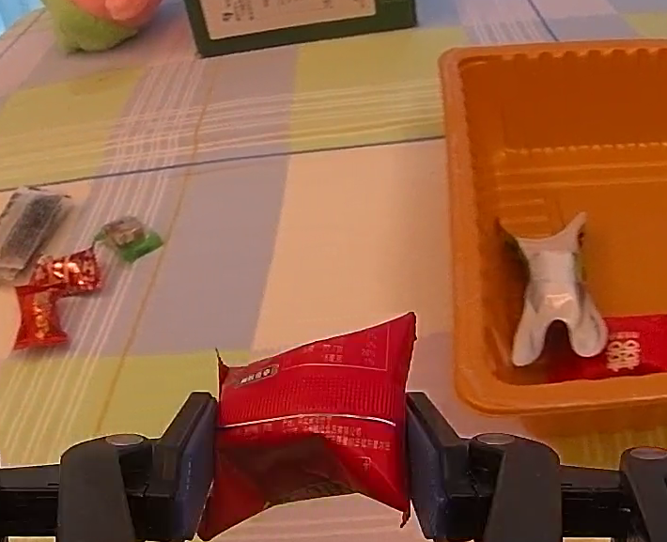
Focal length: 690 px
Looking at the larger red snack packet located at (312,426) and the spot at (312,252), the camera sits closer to the larger red snack packet located at (312,426).
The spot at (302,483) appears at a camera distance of 131 millimeters.
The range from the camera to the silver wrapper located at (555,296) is 314 millimeters.
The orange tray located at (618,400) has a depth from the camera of 225 millimeters.
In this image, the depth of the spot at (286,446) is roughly 127 millimeters.
